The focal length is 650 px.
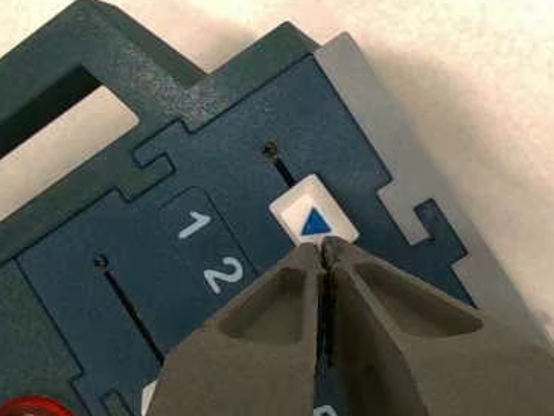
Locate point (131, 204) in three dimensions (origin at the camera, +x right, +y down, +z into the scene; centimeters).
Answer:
(-3.8, -0.1, 17.3)

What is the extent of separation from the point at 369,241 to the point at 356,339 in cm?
5.2

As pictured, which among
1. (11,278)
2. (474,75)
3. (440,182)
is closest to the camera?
(440,182)

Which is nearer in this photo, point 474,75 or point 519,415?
point 519,415

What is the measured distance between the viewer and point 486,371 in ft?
0.265

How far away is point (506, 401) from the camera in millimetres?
75

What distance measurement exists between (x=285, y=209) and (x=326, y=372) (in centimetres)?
4.4

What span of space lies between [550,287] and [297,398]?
194mm

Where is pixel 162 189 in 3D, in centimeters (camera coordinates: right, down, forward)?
(-3.0, -0.5, 17.1)

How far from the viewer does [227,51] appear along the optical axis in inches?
9.89

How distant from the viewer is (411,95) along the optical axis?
0.789 ft

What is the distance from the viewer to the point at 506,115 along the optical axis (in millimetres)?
235

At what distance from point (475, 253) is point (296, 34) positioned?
0.070 metres

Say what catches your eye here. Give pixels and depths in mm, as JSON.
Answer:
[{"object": "top slider", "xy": [315, 218], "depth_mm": 161}]

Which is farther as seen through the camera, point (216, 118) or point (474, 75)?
point (474, 75)

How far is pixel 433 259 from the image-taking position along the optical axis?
161 mm

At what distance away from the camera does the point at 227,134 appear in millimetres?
166

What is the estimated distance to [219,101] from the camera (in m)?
0.165
